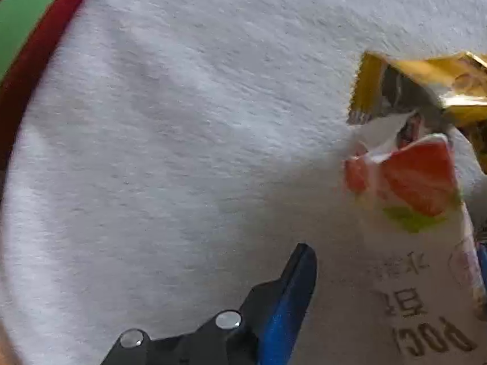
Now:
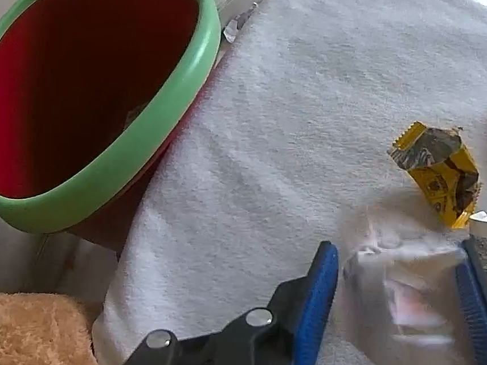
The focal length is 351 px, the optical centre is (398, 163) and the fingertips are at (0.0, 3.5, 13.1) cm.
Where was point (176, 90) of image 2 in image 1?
out of view
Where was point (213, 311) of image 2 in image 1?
[102, 272]
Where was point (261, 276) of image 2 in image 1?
[164, 219]
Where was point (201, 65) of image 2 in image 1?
out of view
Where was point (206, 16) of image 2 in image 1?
out of view
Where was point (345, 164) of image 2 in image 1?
[302, 43]
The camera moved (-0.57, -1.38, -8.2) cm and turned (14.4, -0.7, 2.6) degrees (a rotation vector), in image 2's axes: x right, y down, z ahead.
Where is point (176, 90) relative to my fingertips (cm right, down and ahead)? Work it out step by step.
In image 1: out of view, so can't triangulate
Depth ≈ 16.3 cm
Right of the camera ≈ -12.3 cm
Down from the camera ≈ -4.0 cm
Offset = (right, down, depth) - fingertips = (-12.3, -4.0, 16.3) - (0.0, 3.5, 13.1) = (-12.3, -7.5, 3.2) cm
Is that point where the fingertips would close? no
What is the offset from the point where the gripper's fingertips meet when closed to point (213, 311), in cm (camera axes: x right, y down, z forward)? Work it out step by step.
In image 1: (102, 272)
Lens distortion: too large to triangulate
Depth ≈ 16.2 cm
Right of the camera ≈ -10.3 cm
Down from the camera ≈ 8.2 cm
Offset = (right, down, depth) - fingertips = (-10.3, 8.2, 16.2) - (0.0, 3.5, 13.1) = (-10.3, 4.7, 3.1) cm
Is that point where the fingertips would close? no
